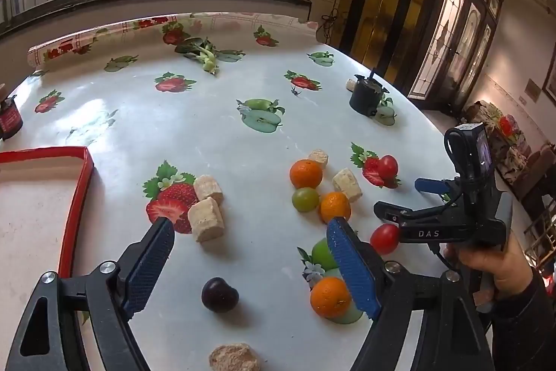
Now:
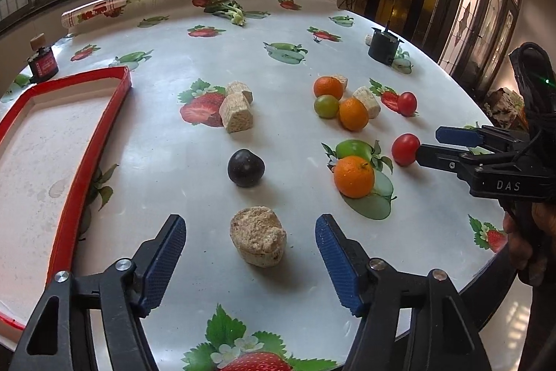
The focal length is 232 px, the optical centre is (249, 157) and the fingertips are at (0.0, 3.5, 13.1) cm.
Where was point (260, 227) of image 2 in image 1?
[236, 362]
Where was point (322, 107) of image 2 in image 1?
[301, 203]
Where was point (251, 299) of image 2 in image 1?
out of view
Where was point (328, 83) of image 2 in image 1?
[307, 169]
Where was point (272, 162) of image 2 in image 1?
[246, 278]
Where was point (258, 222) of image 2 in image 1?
[234, 358]
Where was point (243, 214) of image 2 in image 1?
[220, 351]
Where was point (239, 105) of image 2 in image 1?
[208, 220]
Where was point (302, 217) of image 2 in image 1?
[275, 335]
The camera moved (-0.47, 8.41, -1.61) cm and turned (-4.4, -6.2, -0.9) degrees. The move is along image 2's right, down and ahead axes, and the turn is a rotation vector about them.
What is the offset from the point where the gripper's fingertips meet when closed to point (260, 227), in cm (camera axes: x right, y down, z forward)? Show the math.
Match in image 1: (236, 362)
Lens distortion: too large to triangulate
Depth by eye ≈ 13.2 cm
Right of the camera = (x − centre x) × depth / focal length = (260 − 249) × 13.2 / 232 = 0.6 cm
Down from the camera = (y − centre y) × depth / focal length = (227 − 157) × 13.2 / 232 = 4.0 cm
From the fingertips = (right, down, depth) − fingertips = (0.6, 4.0, 13.2) − (0.0, 3.5, 13.1) = (0.6, 0.5, 0.1) cm
Between the fingers? yes
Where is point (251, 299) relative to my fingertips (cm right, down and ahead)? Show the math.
Match in image 1: out of view, so can't triangulate
Depth by eye ≈ 12.6 cm
Right of the camera ≈ 0.1 cm
Down from the camera ≈ 8.9 cm
From the fingertips = (right, down, depth) − fingertips = (0.1, 8.9, 12.6) − (0.0, 3.5, 13.1) = (0.1, 5.4, -0.5) cm
Between the fingers? no
